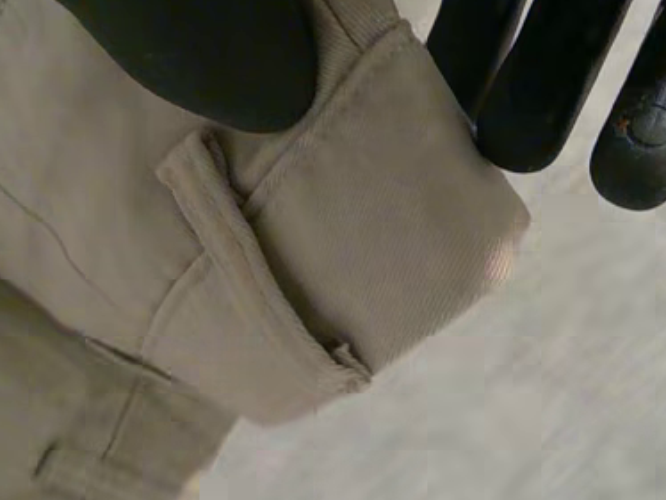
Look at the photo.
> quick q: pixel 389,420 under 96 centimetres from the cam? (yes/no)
yes
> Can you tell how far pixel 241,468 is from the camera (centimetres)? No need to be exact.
63 centimetres
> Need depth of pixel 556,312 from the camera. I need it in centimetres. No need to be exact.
59 centimetres
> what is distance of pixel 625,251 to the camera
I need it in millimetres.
580 millimetres
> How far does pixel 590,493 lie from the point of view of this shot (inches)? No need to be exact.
23 inches
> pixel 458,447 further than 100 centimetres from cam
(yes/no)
no
